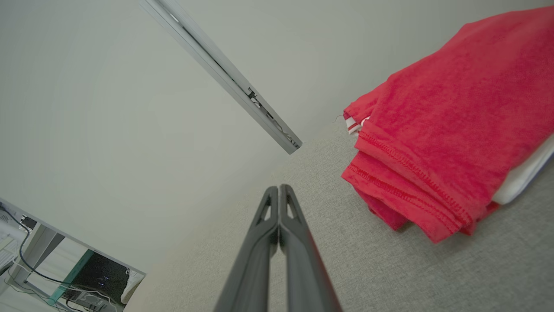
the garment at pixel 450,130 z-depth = 0.17 metres
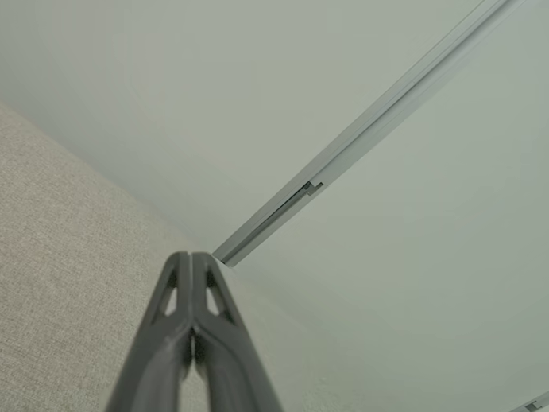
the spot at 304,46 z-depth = 0.68 metres
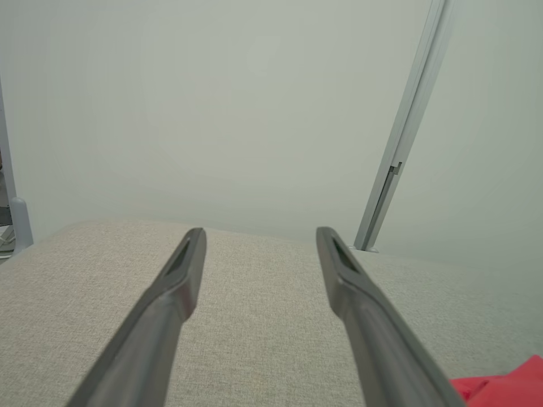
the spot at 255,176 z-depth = 0.74 metres
